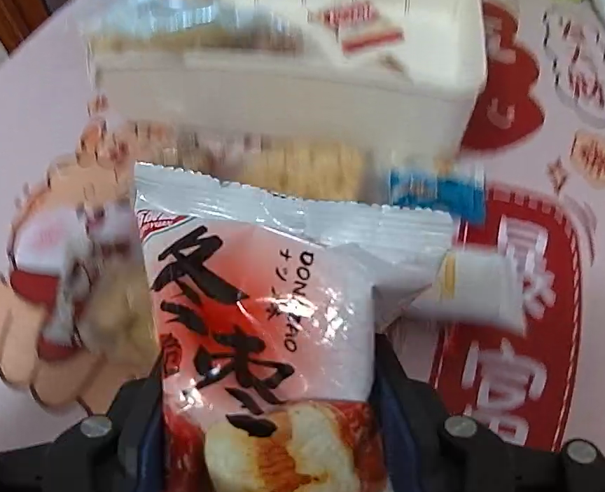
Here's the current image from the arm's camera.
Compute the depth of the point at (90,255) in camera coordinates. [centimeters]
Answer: 28.5 centimeters
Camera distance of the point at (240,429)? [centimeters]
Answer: 8.3 centimeters
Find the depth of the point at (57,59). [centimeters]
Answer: 45.6 centimeters
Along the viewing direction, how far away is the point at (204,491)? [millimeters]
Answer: 78 millimeters
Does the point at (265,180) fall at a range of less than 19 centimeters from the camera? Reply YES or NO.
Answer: NO
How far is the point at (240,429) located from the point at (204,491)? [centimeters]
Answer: 1.6 centimeters
